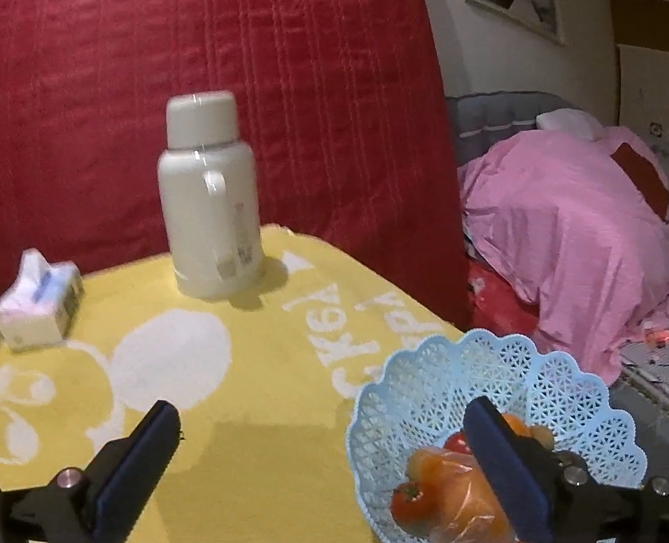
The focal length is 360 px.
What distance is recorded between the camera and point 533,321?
1.038m

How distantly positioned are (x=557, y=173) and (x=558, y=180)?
5.8cm

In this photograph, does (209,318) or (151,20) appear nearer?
(209,318)

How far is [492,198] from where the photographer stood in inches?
49.36

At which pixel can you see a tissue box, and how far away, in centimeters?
(40, 301), 32.4 centimeters

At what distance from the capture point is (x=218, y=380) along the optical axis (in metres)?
0.301

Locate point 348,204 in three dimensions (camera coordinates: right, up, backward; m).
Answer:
(0.042, 0.200, -1.046)

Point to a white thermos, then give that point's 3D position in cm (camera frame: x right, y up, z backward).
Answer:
(208, 197), at (-13.5, 8.2, -36.2)

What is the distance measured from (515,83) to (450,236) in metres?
1.367

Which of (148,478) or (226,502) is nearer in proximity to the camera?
(148,478)

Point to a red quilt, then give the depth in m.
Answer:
(187, 65), 0.787 m

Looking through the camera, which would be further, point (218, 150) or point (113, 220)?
point (113, 220)

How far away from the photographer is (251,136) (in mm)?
902

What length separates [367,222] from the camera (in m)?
1.077

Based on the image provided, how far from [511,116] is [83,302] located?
1.881 meters

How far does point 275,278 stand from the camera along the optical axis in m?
0.465

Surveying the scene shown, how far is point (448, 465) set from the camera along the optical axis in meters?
0.171

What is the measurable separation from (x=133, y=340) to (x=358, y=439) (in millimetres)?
281

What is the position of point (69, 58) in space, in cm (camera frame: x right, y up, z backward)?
(-70.0, 60.2, -62.2)

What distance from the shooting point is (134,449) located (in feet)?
0.244
